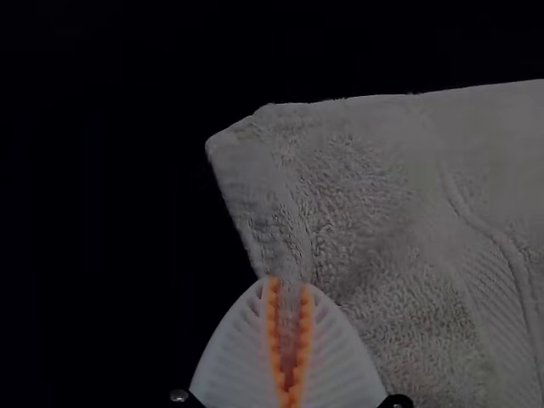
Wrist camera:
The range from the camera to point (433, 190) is 8.3 inches.
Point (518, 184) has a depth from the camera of 8.3 inches.
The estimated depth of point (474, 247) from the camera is 7.9 inches.
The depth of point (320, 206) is 8.0 inches.
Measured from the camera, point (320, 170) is 8.3 inches away.
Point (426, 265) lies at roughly 7.7 inches from the camera.
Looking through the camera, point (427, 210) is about 8.2 inches away.
